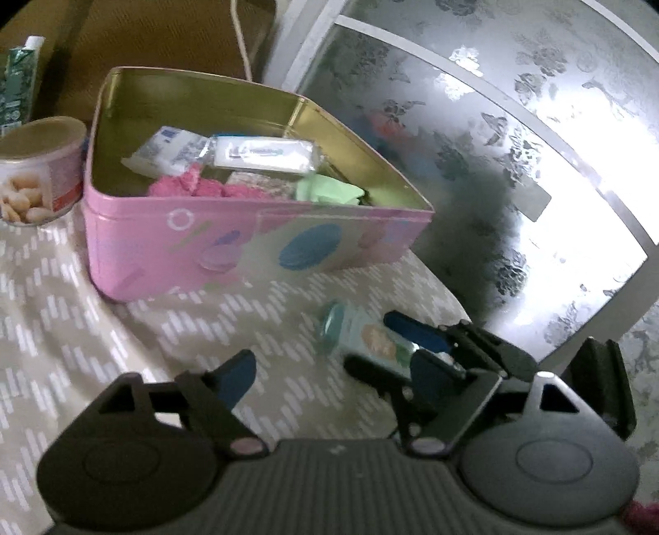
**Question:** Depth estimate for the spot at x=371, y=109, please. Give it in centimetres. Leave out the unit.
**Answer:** 46.7

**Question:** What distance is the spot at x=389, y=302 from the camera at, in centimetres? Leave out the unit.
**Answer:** 25.8

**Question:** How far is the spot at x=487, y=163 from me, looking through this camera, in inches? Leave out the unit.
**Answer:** 15.5

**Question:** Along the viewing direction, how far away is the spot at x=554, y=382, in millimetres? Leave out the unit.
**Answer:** 69

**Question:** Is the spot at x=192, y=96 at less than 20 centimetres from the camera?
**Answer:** No.

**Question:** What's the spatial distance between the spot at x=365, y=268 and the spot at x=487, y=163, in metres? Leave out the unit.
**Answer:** 0.281

